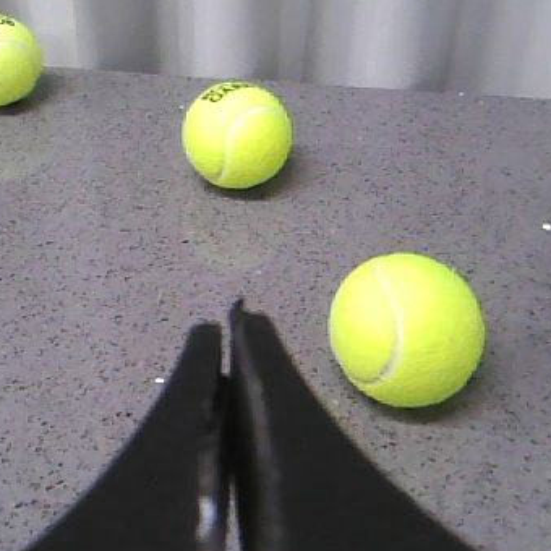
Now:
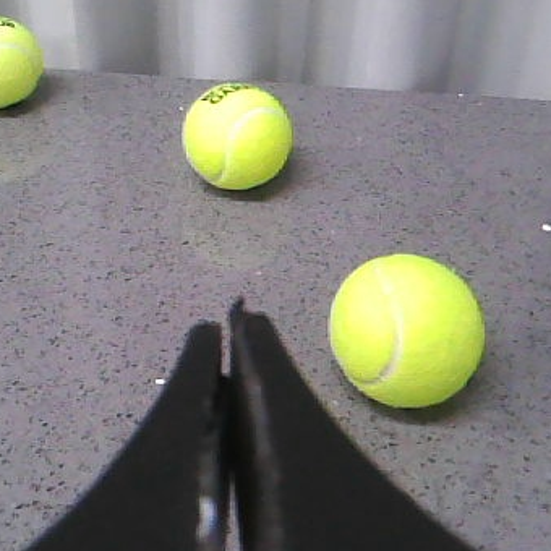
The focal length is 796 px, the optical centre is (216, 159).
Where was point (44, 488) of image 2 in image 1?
[43, 487]
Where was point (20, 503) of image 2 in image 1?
[19, 502]
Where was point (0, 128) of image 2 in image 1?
[0, 127]
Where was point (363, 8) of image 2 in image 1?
[364, 7]
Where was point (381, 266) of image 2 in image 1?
[381, 265]
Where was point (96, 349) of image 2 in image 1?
[95, 348]
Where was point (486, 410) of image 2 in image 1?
[487, 410]
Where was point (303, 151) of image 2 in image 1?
[304, 150]
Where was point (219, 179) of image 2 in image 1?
[219, 177]
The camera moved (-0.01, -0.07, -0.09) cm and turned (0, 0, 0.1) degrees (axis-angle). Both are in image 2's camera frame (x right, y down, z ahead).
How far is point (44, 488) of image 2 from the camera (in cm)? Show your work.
Same point in image 1: (43, 487)
Lens distortion: small
With the camera's turn undone = (43, 487) rotated by (0, 0, -0.1) degrees = (44, 487)
Shift in y = 487 - 488 = -1 px, too small to triangulate
Depth ~ 32.5 cm
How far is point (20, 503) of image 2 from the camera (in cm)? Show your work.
Same point in image 1: (19, 502)
Lens distortion: small
With the camera's turn undone = (19, 502) rotated by (0, 0, -0.1) degrees = (20, 502)
Shift in y = 502 - 503 = -1 px, too small to triangulate
Depth ~ 31.9 cm
